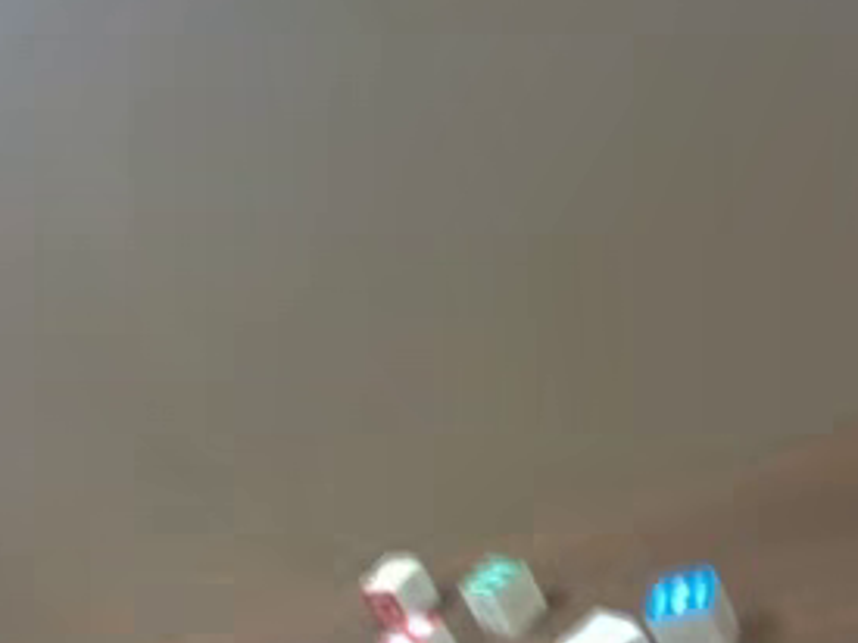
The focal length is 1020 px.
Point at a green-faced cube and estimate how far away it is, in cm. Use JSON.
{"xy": [500, 588], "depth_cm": 55.5}
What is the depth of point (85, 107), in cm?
64.3
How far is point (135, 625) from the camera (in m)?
0.816
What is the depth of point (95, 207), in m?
0.670
